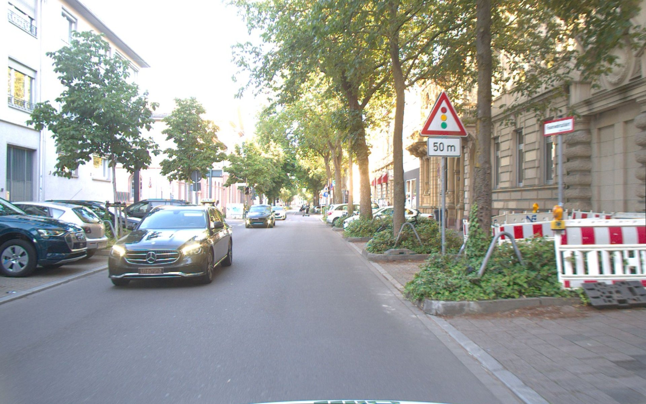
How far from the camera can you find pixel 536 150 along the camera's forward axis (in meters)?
19.5

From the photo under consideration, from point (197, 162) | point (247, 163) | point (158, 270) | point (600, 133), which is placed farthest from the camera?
point (247, 163)

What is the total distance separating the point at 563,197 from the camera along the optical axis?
56.9 ft

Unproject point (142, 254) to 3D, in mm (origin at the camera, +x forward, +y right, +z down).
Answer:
(9737, -3335, 953)

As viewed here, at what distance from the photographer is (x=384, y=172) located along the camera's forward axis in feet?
179

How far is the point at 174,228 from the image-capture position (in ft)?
36.5

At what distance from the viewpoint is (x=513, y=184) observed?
2164 centimetres

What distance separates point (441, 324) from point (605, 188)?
35.3ft

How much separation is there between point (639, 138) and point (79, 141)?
15.5 metres

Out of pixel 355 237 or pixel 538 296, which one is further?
pixel 355 237

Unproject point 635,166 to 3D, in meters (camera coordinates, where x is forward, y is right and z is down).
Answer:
(14.22, 8.05, -0.80)

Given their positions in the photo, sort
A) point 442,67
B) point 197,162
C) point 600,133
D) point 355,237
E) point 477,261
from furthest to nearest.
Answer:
point 197,162
point 355,237
point 600,133
point 442,67
point 477,261

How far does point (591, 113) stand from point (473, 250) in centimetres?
940

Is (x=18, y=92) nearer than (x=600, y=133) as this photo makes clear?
No

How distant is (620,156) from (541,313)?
931cm

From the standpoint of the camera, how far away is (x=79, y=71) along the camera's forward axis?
658 inches

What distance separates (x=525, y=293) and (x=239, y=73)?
11547mm

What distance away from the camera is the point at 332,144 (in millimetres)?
40461

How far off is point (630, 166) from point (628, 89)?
79.3 inches

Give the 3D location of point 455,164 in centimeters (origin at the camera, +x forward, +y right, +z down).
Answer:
(2997, 700, -181)

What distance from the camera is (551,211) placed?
50.7ft

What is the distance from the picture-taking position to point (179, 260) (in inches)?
389

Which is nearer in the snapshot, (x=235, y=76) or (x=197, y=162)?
(x=235, y=76)
